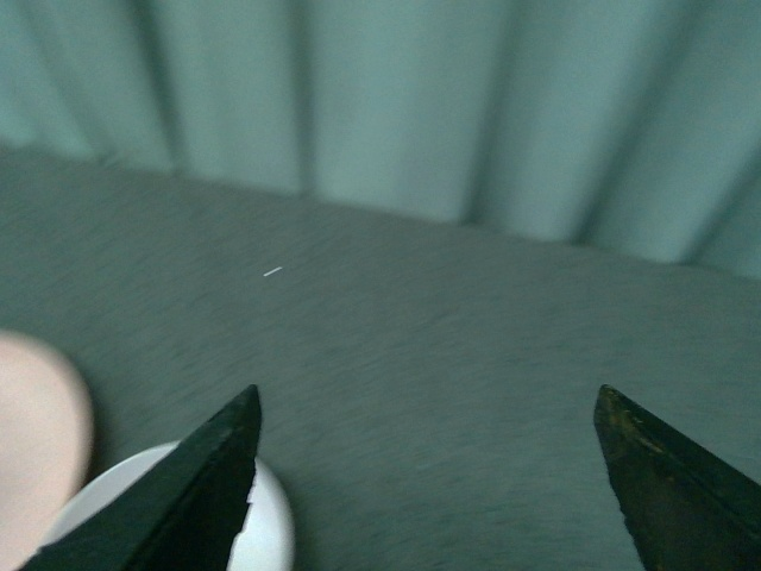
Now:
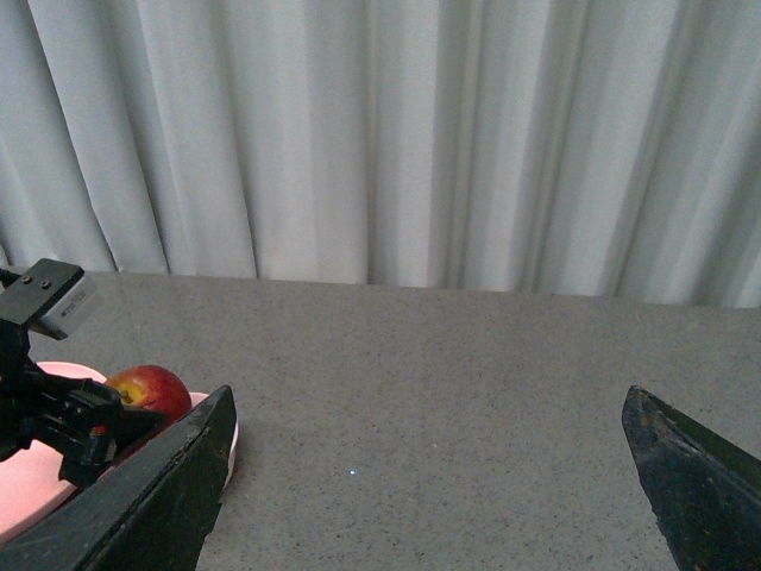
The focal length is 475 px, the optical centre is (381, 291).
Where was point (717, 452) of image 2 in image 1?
on the gripper
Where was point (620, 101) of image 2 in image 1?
out of view
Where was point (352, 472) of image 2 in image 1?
out of view
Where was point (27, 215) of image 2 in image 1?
out of view
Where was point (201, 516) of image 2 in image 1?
on the gripper
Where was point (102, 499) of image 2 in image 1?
on the gripper
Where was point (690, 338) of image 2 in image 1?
out of view
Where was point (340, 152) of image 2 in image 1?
[466, 21]
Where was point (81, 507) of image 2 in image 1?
on the gripper
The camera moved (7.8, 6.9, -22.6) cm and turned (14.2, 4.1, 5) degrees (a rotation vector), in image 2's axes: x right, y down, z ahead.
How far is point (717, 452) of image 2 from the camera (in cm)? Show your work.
In image 1: it moves with the camera, so can't triangulate
Depth ~ 7.7 cm
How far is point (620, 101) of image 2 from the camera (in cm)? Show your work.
In image 1: out of view, so can't triangulate
Depth ~ 58.9 cm
